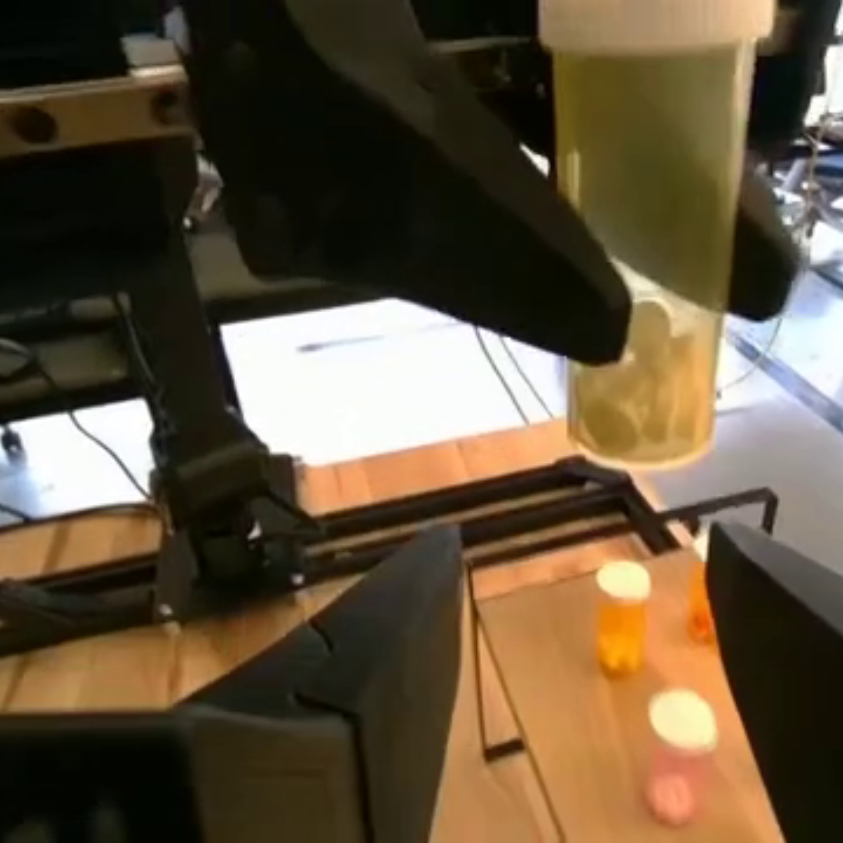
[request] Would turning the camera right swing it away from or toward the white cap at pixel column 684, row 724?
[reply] toward
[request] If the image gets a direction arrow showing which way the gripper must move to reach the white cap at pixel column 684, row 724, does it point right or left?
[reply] right
